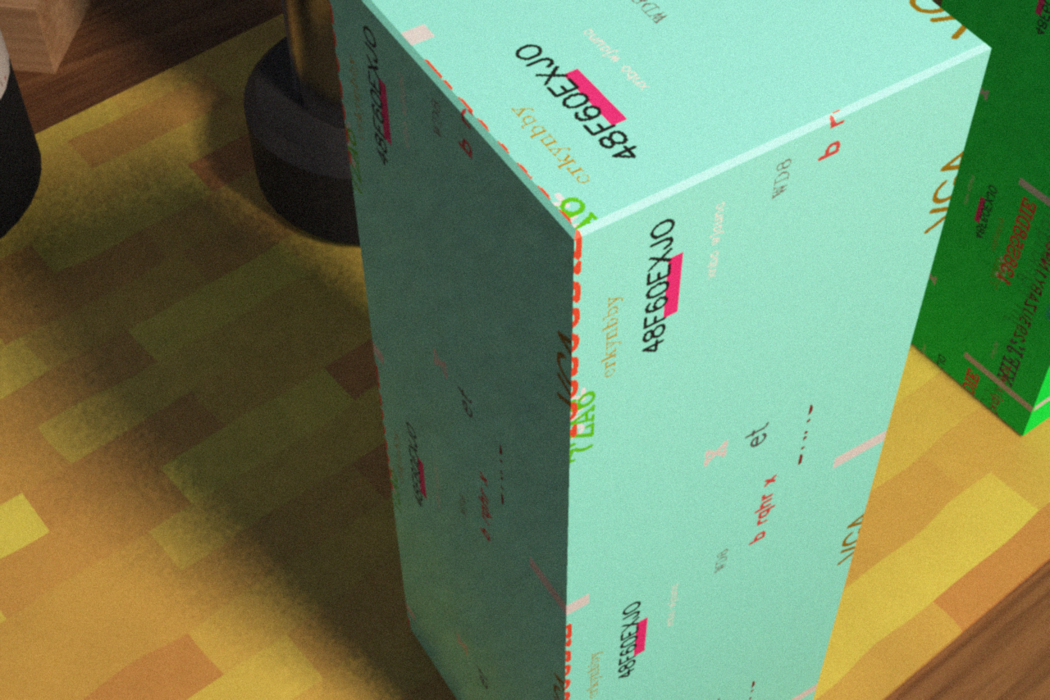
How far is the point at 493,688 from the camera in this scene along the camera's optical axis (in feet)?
1.143

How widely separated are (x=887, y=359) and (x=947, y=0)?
0.444ft

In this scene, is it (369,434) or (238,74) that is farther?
(238,74)

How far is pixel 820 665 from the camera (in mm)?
368

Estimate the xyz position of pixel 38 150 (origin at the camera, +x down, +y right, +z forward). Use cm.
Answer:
(-6.3, -15.4, 50.8)

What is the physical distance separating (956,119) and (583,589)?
10.0 centimetres

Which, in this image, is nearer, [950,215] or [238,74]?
[950,215]

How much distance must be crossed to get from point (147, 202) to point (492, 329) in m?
0.275

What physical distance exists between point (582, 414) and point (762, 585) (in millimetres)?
97

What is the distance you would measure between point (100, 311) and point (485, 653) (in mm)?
187

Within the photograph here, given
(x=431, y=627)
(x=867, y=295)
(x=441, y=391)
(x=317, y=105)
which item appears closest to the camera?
(x=867, y=295)

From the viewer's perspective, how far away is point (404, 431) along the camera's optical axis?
322 mm

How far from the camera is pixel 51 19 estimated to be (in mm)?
531

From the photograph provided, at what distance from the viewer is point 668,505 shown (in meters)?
0.271

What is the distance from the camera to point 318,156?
0.459m

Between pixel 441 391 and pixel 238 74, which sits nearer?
pixel 441 391

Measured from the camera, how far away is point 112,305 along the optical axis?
46.9 centimetres

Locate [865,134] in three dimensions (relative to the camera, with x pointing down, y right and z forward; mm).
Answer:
(-30, 48, 227)

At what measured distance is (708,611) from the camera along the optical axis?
31.1cm

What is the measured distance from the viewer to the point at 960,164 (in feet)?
1.320

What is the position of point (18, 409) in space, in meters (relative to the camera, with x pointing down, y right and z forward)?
(0.016, -0.140, 0.445)

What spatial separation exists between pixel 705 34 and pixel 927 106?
3.4 cm

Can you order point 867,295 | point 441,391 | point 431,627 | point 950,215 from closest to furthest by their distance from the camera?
point 867,295 → point 441,391 → point 431,627 → point 950,215
